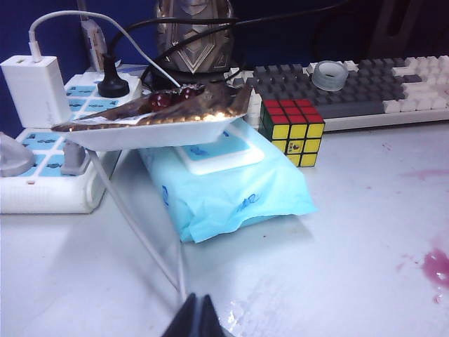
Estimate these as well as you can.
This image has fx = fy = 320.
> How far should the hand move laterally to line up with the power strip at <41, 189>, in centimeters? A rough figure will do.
Left: 15 cm.
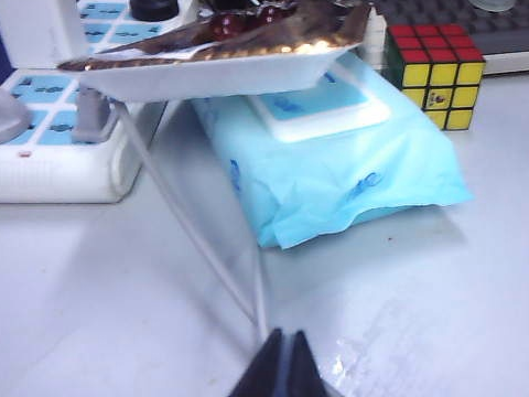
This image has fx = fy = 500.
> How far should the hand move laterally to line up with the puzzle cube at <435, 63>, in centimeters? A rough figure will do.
Right: 7 cm.
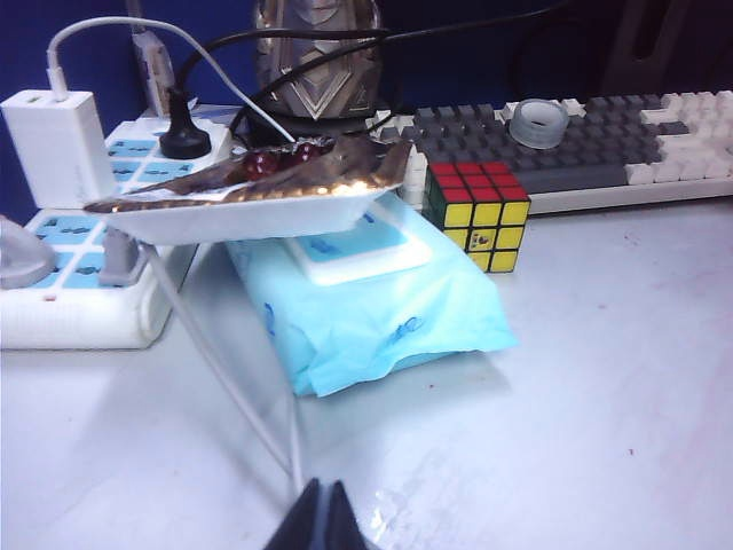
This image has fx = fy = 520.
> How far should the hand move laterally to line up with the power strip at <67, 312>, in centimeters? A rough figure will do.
Left: 15 cm.
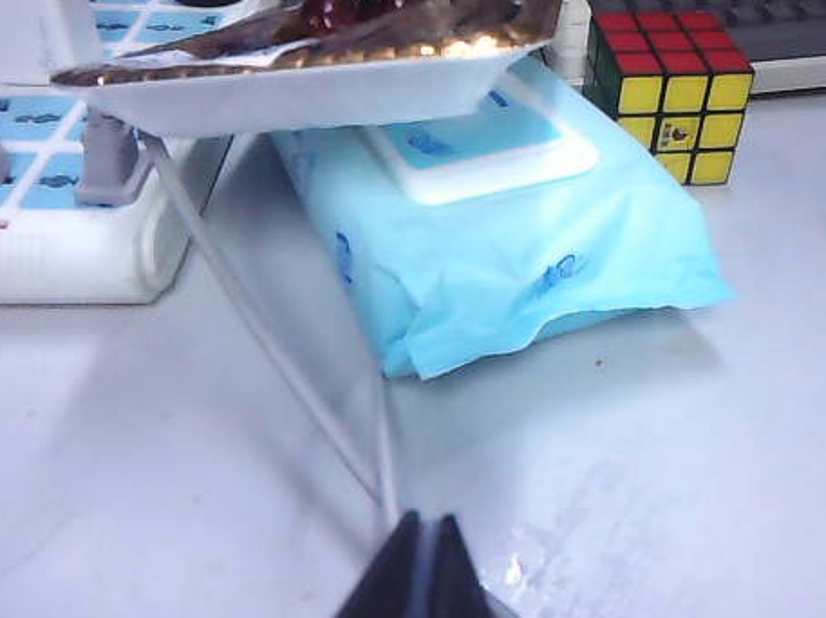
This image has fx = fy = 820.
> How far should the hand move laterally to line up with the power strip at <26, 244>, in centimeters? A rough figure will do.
Left: 15 cm.
